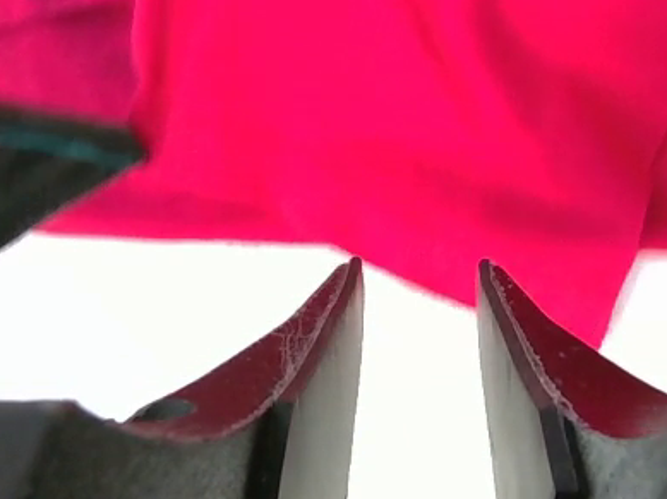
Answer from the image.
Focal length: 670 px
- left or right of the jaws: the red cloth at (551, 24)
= right
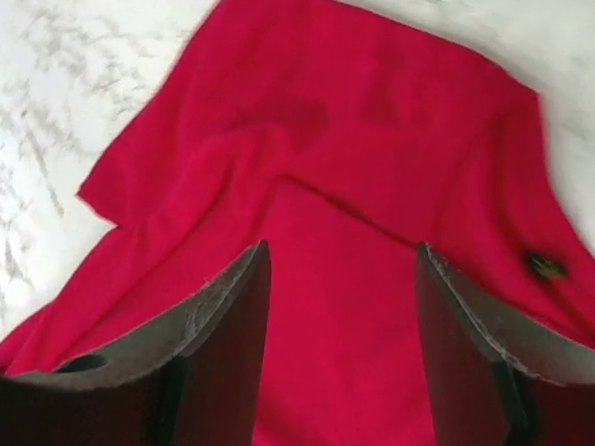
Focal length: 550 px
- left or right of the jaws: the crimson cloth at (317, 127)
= left
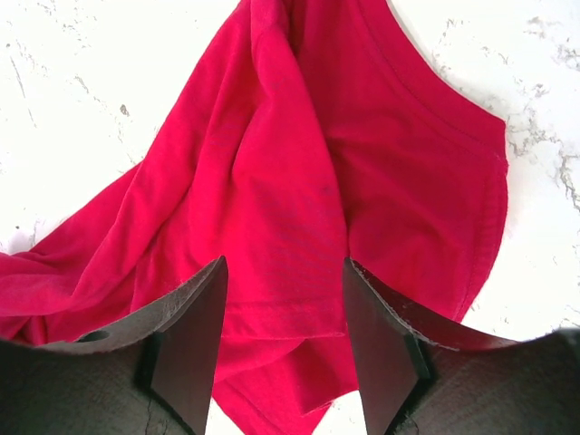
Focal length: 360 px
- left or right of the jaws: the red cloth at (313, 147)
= right
